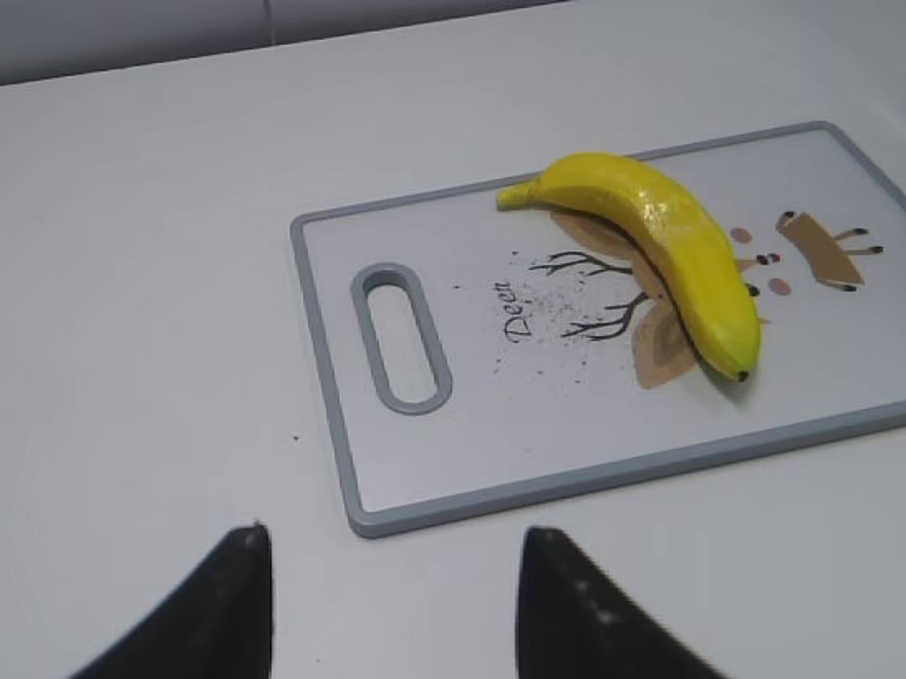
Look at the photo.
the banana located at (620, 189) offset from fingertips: Right: 13.2 cm / up: 0.8 cm / forward: 37.4 cm
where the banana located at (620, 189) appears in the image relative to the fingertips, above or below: Above
